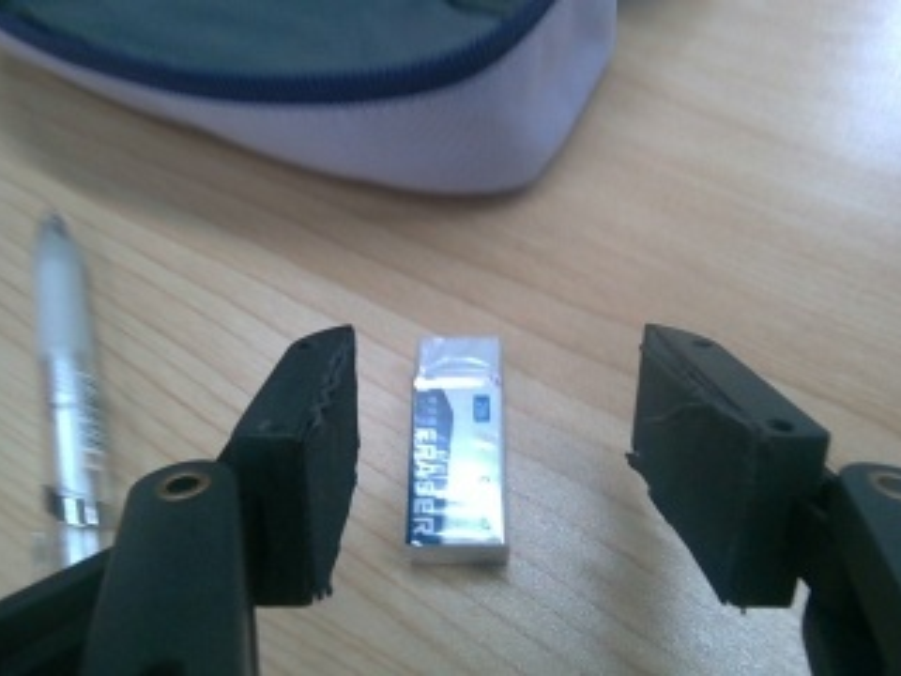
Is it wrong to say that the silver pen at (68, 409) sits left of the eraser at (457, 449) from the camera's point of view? No.
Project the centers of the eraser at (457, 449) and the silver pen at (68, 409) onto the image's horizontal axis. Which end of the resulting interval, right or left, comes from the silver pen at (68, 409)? Left.
